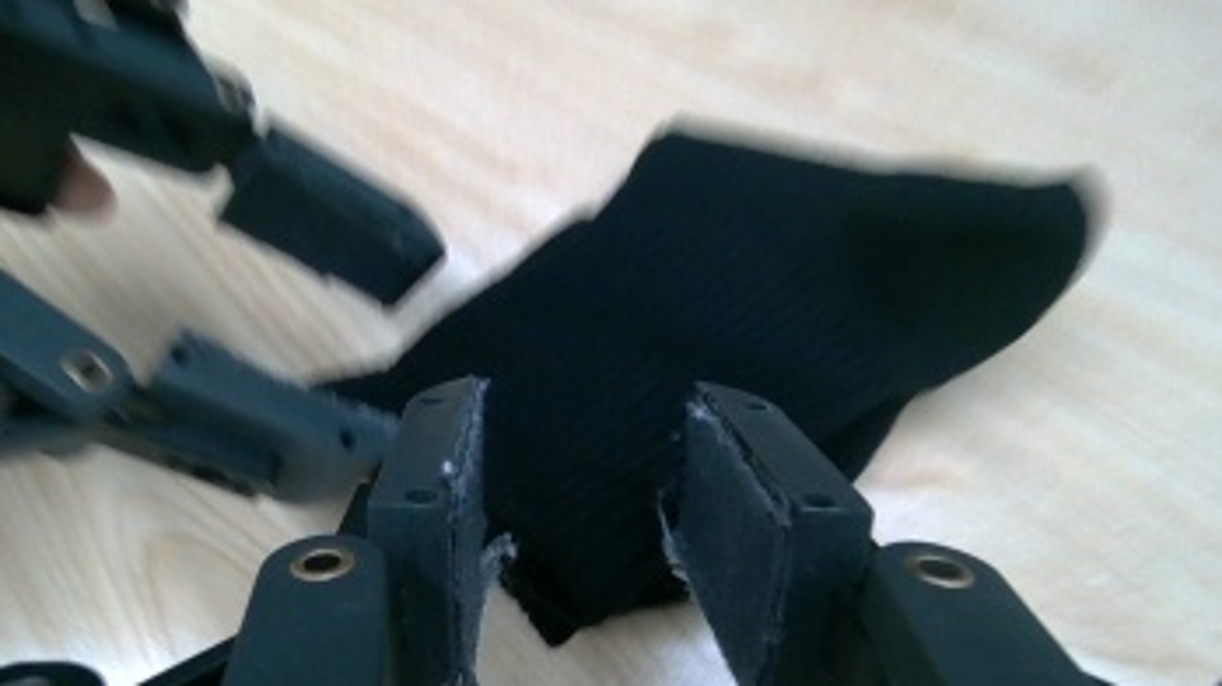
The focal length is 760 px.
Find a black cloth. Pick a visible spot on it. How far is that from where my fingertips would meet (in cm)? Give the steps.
Where the fingertips would meet: at (584, 464), depth ≈ 11.2 cm
Black cloth: at (817, 285), depth ≈ 16.4 cm
Forward = object depth - fingertip depth = 16.4 - 11.2 = 5.2 cm
Right of the fingertips ≈ 5.5 cm
Down from the fingertips ≈ -3.6 cm
Distance = √(forward² + right² + down²) = √(5.2² + 5.5² + (-3.6)²) = 8.4 cm
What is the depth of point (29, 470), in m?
0.170
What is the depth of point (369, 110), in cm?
23.4
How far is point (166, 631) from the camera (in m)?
0.149
